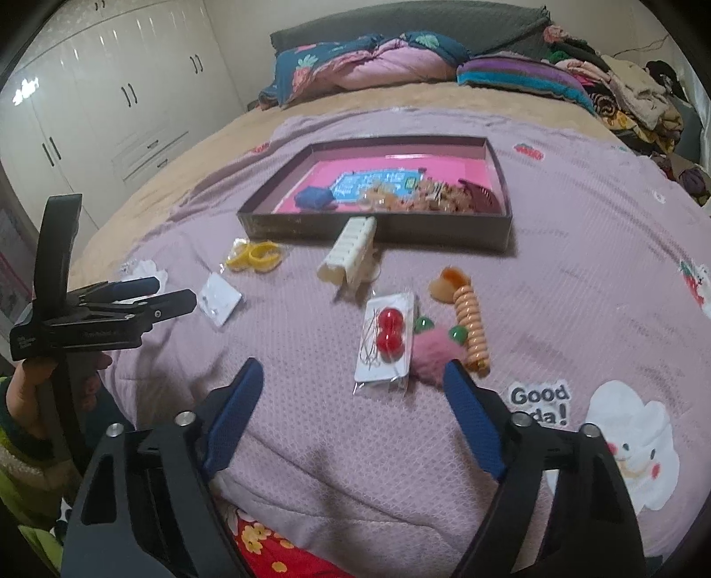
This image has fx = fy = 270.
### open gripper how much for the red cherry-like ornament @ 389,342 in inches? Answer in a sentence.
Width-wise, the red cherry-like ornament @ 389,342 comes in at 0.7 inches.

### Which one is farther, camera-wise: the tan bedspread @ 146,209 or the pink pompom @ 433,348? Answer in a sentence.
Given the tan bedspread and the pink pompom @ 433,348, the farther one from the lens is the tan bedspread.

### What's the camera's distance to the red cherry-like ornament @ 389,342 in inches? Answer in a sentence.
The depth at the red cherry-like ornament @ 389,342 is 6.6 inches.

